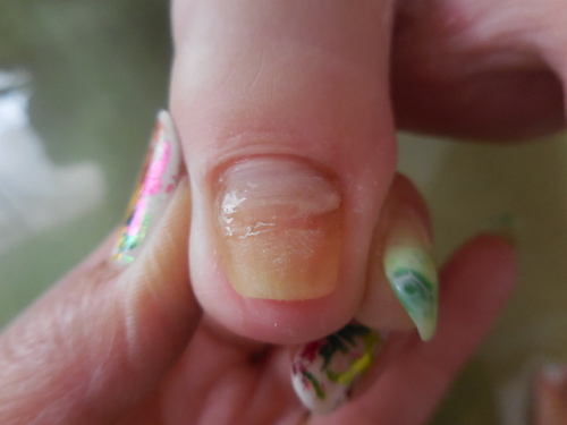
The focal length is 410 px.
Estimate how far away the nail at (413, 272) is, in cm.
6.7
